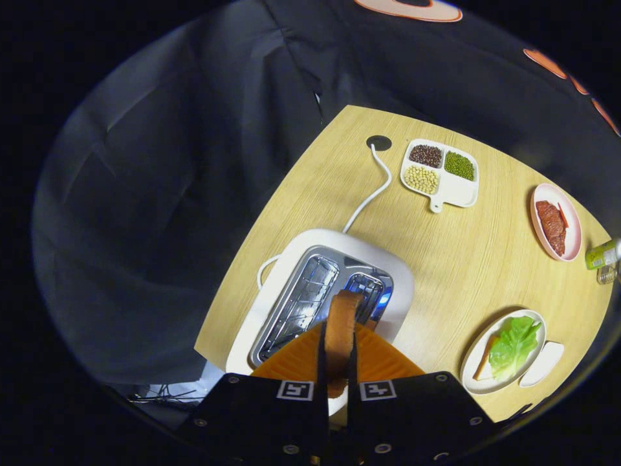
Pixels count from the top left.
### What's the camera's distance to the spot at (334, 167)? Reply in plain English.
From the lens, the spot at (334, 167) is about 0.424 meters away.

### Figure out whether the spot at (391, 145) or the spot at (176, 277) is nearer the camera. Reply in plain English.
Between the spot at (176, 277) and the spot at (391, 145), the one that comes first in depth is the spot at (391, 145).

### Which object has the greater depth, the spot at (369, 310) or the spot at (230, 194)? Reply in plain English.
Of the spot at (369, 310) and the spot at (230, 194), the more remote from the camera is the spot at (230, 194).

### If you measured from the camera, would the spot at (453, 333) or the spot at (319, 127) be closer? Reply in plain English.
Of the spot at (453, 333) and the spot at (319, 127), the shallower in depth is the spot at (453, 333).

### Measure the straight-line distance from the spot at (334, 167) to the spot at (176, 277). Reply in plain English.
The 3D distance between the spot at (334, 167) and the spot at (176, 277) comes to 0.693 meters.

